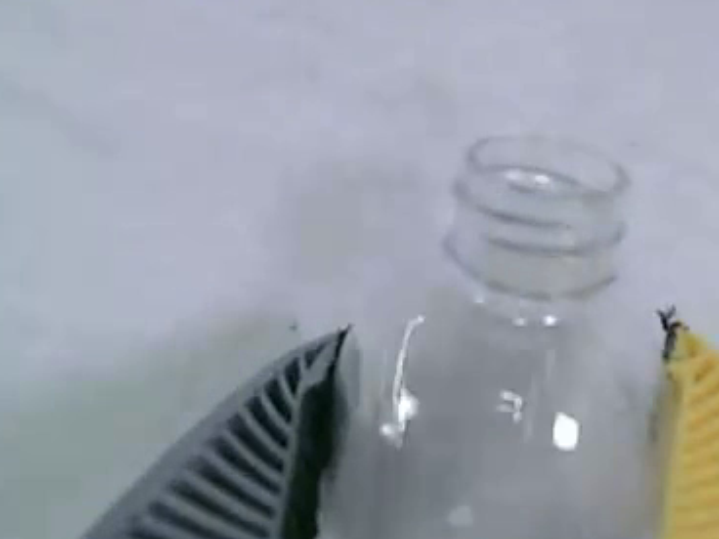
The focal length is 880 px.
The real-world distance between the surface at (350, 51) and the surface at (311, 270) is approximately 3 cm.
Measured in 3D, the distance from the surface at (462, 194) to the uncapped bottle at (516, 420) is 4 cm.
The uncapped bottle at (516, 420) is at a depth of 13 cm.
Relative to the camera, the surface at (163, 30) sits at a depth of 12 cm.
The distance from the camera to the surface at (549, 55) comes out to 12 cm.
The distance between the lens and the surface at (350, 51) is 12 cm.
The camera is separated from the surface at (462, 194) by 13 cm.
